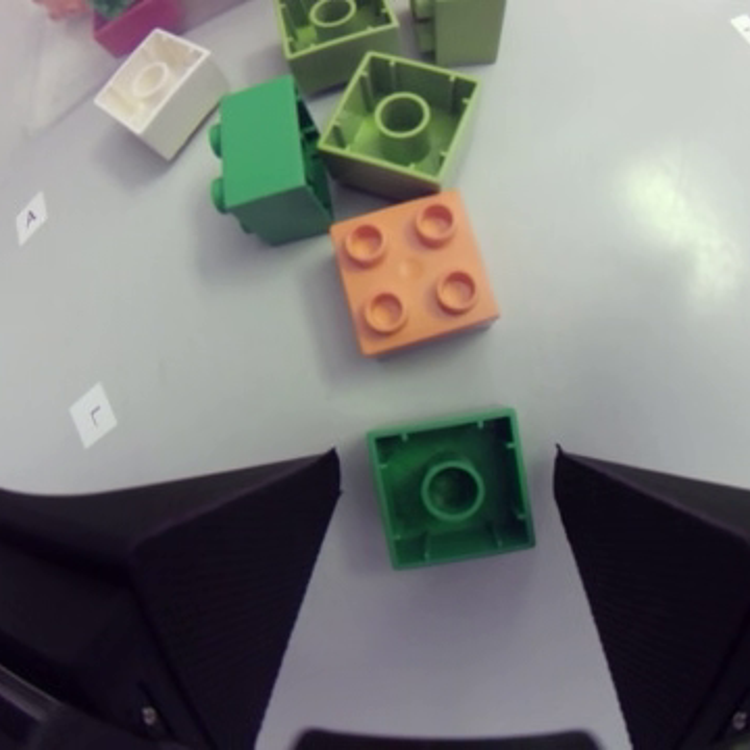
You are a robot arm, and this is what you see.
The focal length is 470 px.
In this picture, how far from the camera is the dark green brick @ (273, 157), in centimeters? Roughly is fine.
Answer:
9 centimeters
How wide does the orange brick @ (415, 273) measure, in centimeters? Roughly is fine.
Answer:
3 centimeters
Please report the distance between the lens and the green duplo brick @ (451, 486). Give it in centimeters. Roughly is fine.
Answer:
11 centimeters
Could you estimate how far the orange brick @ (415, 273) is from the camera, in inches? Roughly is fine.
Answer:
4 inches
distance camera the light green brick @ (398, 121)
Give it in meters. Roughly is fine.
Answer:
0.11 meters
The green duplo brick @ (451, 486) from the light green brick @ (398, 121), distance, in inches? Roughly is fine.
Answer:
4 inches
